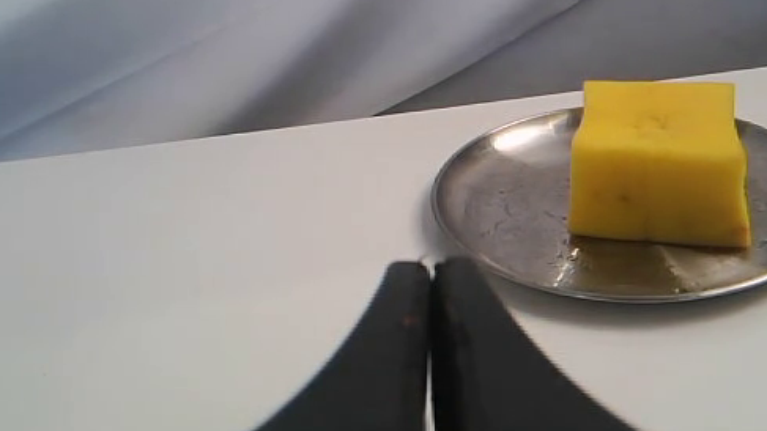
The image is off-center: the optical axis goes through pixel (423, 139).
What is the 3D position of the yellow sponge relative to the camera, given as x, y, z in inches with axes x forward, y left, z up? [14.0, -4.2, -0.5]
